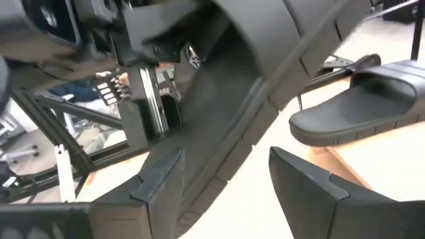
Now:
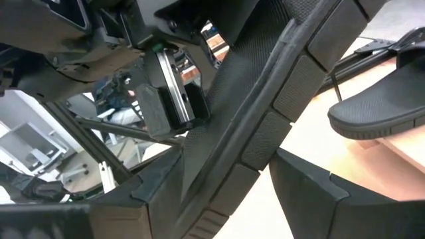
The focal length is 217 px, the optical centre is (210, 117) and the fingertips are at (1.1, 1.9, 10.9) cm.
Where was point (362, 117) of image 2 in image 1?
[319, 126]
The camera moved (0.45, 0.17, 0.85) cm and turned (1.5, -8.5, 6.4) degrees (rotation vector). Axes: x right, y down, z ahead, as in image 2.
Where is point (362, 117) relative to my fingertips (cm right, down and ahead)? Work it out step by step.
Match in image 1: (319, 126)
Lens distortion: small
Without the rotation = (319, 126) rotated by (-1.5, 8.5, -6.4) degrees = (364, 118)
Disparity in x = 364 − 362 = 2 px, too small to triangulate
Estimated depth ≈ 27.4 cm
Right of the camera ≈ 19.5 cm
Down from the camera ≈ -0.1 cm
From the fingertips = (right, down, depth) − fingertips = (19.5, -0.1, 27.4) − (1.1, 1.9, 10.9) = (18.4, -2.0, 16.5) cm
Between the fingers? no
